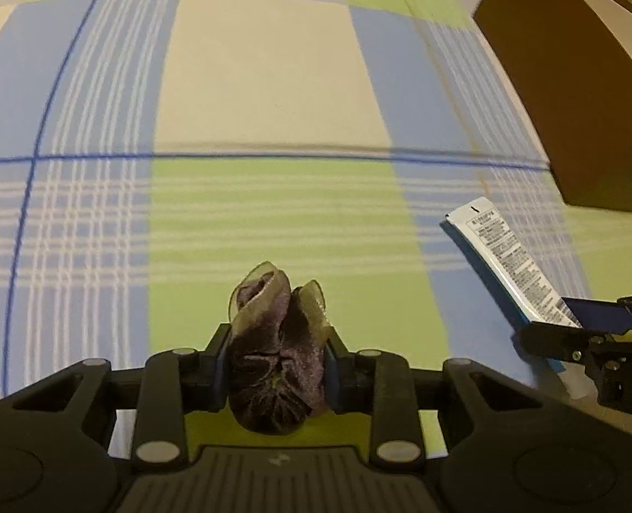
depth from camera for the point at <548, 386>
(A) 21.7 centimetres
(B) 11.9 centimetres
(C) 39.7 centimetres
A
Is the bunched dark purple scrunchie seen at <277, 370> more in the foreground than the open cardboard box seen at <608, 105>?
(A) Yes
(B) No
A
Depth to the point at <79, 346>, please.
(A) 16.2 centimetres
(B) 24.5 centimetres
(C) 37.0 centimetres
A
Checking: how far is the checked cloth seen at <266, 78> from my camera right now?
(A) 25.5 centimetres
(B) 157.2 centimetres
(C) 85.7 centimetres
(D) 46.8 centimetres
A
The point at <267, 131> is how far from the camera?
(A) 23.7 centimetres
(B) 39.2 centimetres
A
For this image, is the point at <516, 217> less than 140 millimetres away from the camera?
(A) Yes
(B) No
B
